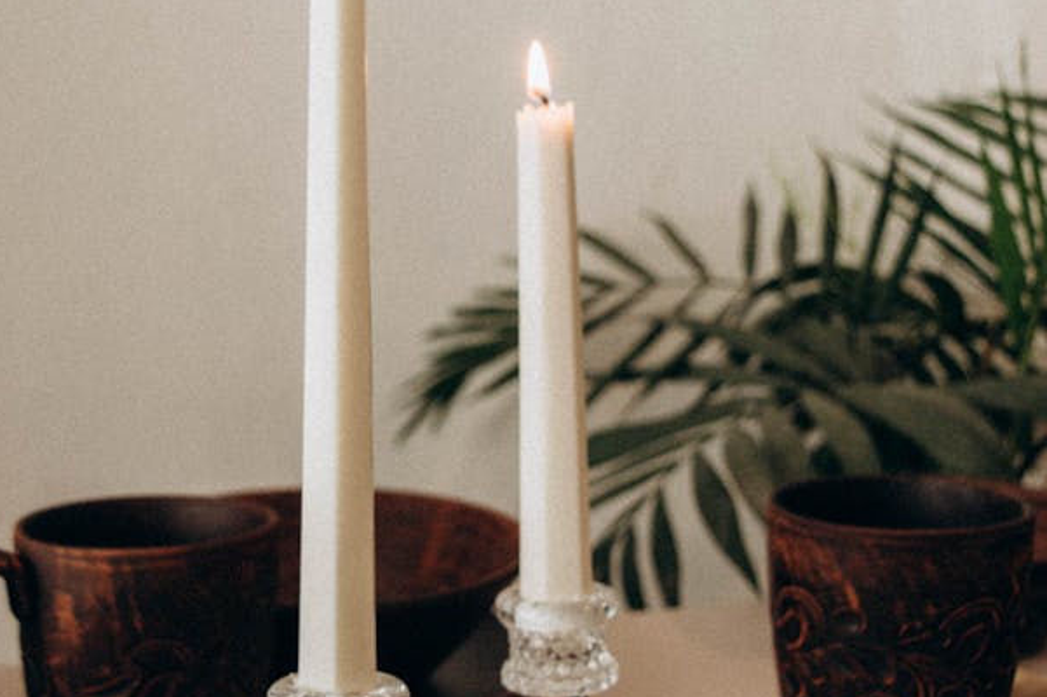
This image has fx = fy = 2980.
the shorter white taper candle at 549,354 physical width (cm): 1.7
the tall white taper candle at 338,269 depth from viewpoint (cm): 75.5
